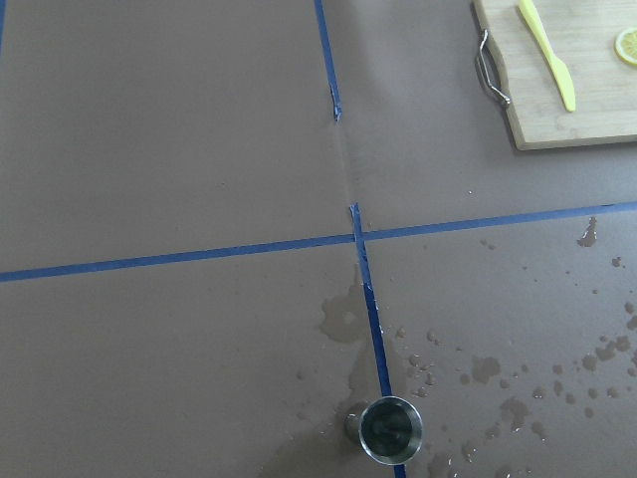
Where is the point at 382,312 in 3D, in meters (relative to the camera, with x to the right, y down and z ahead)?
(0.067, 0.074, 0.487)

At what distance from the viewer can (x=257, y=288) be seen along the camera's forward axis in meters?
0.48

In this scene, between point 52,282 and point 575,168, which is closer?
point 52,282

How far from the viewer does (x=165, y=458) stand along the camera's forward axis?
0.43m

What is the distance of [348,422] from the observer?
0.44 metres

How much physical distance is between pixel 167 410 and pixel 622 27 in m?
0.74

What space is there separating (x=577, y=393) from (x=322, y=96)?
17.14 inches

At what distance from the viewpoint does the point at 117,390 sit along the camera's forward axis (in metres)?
0.44

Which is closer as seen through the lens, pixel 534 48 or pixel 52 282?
pixel 52 282

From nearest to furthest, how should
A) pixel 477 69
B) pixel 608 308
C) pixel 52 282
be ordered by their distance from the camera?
pixel 52 282 → pixel 608 308 → pixel 477 69

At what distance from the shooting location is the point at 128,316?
467 mm

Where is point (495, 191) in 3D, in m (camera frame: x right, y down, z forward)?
(0.207, -0.058, 0.544)

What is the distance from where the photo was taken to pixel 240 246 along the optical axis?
499 mm

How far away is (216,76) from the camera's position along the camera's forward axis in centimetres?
56.6

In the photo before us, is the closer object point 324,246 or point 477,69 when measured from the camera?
point 324,246

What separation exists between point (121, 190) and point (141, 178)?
0.081 feet

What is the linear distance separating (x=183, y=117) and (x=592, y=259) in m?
0.50

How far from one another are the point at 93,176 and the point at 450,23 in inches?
19.41

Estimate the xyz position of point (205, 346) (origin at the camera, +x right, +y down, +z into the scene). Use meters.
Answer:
(-0.113, 0.104, 0.463)

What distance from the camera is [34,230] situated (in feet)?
1.60

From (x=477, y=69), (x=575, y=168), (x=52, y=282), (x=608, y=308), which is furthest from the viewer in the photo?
(x=477, y=69)

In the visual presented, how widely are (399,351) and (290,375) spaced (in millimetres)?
114

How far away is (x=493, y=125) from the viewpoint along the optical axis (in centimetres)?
57.3
